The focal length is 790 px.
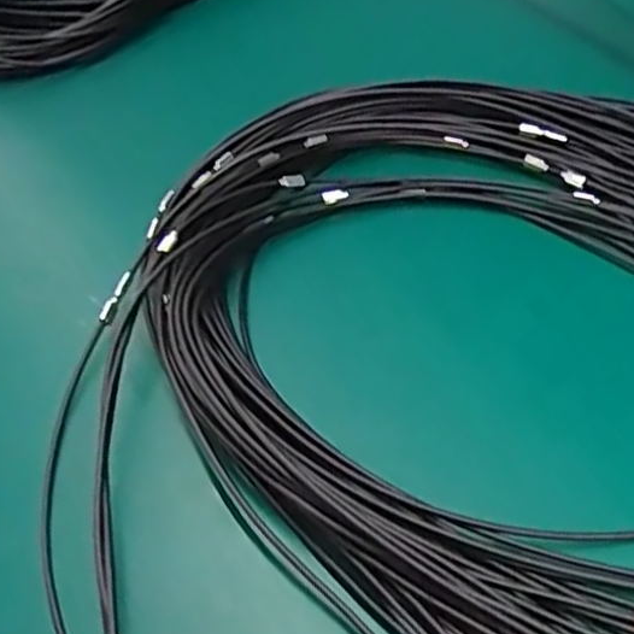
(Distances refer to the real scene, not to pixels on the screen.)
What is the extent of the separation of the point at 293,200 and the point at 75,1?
321 millimetres

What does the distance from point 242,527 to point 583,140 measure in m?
0.358

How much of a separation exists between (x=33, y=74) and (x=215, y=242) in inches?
11.92

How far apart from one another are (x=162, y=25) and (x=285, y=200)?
26.6cm

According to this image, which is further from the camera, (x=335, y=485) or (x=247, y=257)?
(x=247, y=257)

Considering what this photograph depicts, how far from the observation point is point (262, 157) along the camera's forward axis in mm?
537

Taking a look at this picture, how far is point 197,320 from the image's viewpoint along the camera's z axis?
43.9 cm

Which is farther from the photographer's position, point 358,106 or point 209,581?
point 358,106

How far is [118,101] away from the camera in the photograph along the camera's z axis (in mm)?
753

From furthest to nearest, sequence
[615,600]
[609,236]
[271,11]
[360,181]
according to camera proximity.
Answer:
[271,11]
[360,181]
[609,236]
[615,600]

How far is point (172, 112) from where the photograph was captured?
2.520 ft

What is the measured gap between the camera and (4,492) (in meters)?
0.845

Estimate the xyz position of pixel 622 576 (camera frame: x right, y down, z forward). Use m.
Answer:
(0.139, 0.118, 0.343)

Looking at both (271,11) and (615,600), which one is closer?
(615,600)

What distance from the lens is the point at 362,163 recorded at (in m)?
0.558

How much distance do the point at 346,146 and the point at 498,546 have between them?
0.314 meters

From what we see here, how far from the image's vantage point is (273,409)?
40.2 cm

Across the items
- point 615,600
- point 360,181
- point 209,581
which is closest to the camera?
point 615,600

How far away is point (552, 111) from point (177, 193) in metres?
0.273

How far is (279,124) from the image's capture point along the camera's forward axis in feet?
1.799

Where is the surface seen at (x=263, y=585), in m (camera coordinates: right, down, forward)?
(-0.025, 0.129, 0.377)

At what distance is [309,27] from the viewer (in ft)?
2.652

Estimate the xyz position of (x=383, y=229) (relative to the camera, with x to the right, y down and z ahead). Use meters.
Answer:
(0.044, -0.057, 0.517)
